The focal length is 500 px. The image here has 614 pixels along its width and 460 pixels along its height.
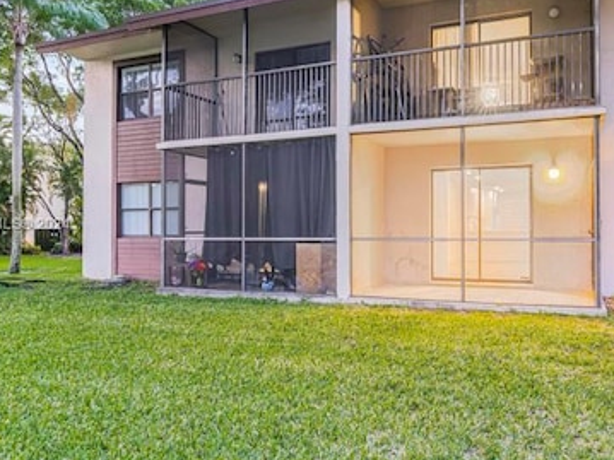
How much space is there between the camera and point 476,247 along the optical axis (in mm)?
9754

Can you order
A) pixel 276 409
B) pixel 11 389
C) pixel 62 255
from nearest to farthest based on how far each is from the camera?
pixel 276 409 → pixel 11 389 → pixel 62 255

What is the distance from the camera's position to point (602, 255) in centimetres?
761

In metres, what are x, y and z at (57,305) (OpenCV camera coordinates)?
(-3.85, 1.19, 8.79)

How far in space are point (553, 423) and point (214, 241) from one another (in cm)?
757

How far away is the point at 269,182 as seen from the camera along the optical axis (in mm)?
9119

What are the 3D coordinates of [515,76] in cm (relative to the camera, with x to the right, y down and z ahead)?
(381, -281, 846)

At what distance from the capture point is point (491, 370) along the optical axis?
4.33 meters

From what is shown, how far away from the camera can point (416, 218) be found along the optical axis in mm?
9934

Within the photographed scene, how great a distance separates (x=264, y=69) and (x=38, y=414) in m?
8.43

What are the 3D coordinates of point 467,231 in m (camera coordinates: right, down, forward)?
(3.37, 0.03, 9.86)

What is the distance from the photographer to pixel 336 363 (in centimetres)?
485

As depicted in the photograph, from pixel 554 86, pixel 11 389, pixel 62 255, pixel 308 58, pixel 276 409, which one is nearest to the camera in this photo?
pixel 276 409

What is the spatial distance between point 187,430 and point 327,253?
5285 millimetres

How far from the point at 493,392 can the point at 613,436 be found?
3.26 ft

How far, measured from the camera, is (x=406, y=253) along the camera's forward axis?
9973mm

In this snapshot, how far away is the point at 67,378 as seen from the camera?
4.87 m

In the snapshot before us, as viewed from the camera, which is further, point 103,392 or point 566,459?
point 103,392

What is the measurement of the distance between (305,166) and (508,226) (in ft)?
13.8

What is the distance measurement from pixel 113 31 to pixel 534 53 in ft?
27.4

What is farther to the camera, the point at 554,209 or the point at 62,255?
the point at 62,255

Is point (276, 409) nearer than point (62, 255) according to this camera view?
Yes

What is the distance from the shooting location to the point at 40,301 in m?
9.18
